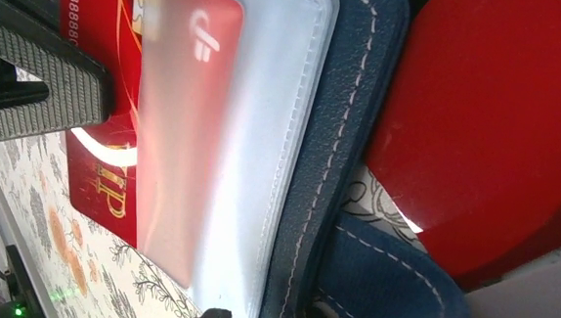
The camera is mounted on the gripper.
- Is the spot at (x=345, y=203) or the spot at (x=125, y=256) the nearer one?
- Going with the spot at (x=345, y=203).
- What's the spatial distance between the spot at (x=279, y=154) and the spot at (x=333, y=307)? Answer in cm. Round it.
- The distance is about 3 cm.
- Say the depth of the spot at (x=333, y=307). Answer in cm. Round it.
- It's about 9 cm away.
- Along the viewing direction, how far away is the spot at (x=406, y=104)? Answer in cm. Round it.
- It's about 7 cm away.
